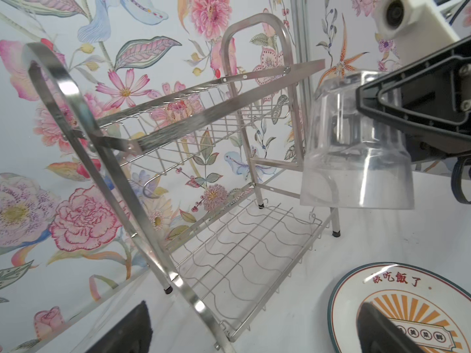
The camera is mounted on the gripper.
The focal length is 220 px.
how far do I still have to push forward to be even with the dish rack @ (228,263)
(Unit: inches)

Approximately 13 inches

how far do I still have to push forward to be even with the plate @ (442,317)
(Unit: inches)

Approximately 5 inches

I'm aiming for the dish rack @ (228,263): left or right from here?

Left

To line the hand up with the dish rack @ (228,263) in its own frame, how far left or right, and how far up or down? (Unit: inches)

2 inches left and 11 inches down

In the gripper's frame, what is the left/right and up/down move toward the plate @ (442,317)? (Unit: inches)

10 inches right and 8 inches down

